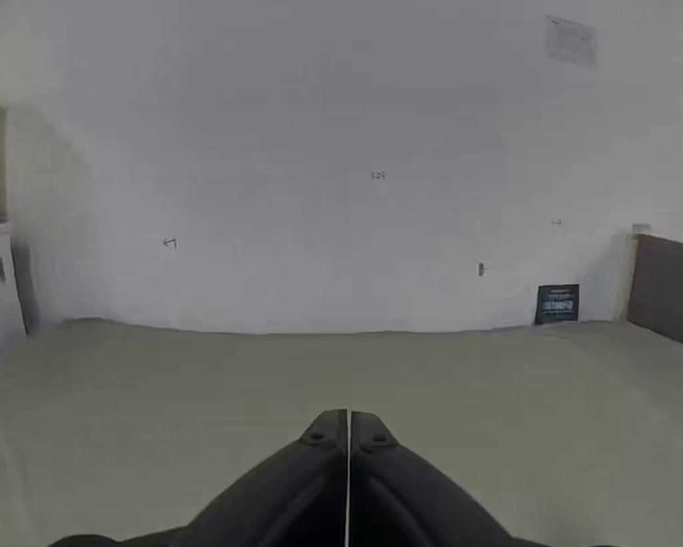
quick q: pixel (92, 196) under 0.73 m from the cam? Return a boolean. false
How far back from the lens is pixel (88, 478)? Pixel (88, 478) sits about 0.454 m away.
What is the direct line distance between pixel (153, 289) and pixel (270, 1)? That's roughly 0.966 m.
